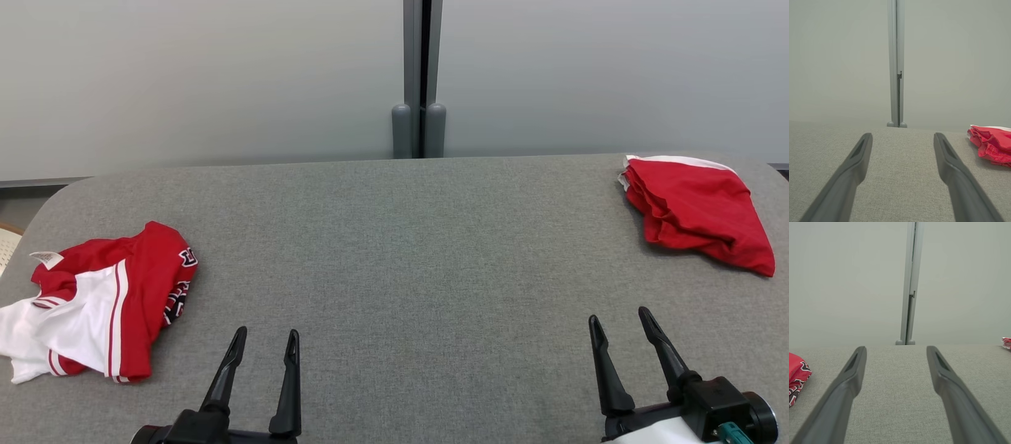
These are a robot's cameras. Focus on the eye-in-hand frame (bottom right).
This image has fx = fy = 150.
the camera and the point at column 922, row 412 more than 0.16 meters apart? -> Yes
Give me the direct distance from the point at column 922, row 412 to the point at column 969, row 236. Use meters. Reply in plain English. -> roughly 0.784 meters
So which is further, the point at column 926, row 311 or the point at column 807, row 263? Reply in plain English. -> The point at column 926, row 311.
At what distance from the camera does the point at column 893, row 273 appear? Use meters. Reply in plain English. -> It's 0.713 meters away.
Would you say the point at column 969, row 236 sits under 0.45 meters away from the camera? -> No
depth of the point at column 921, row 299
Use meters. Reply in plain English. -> It's roughly 0.781 meters from the lens.
